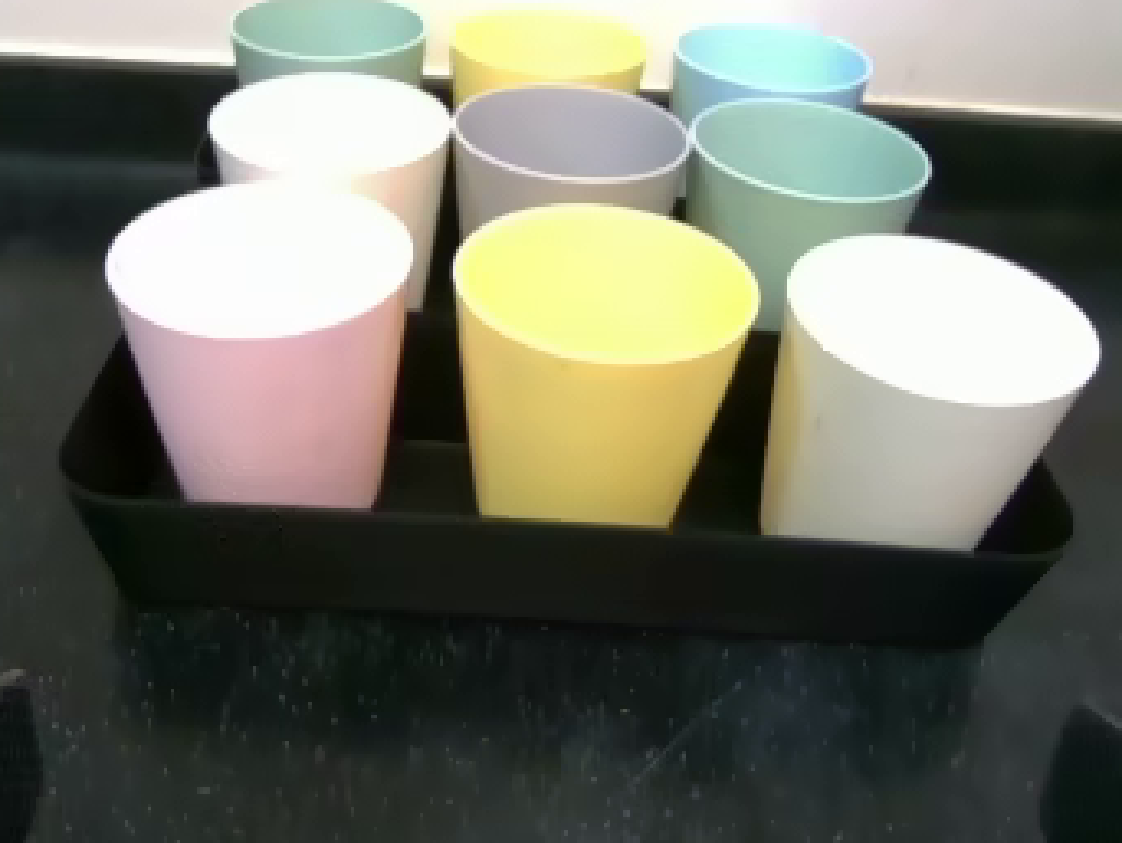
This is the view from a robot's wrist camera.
Suppose the white cup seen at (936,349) gets flicked horizontally so it leaves the picture as soon as possible. Does it go left or right?
A. right B. left
=> A
If the robot turned its wrist camera as little as possible so that the white cup just slipped out of view, would it turn left or right?
A. left B. right
=> A
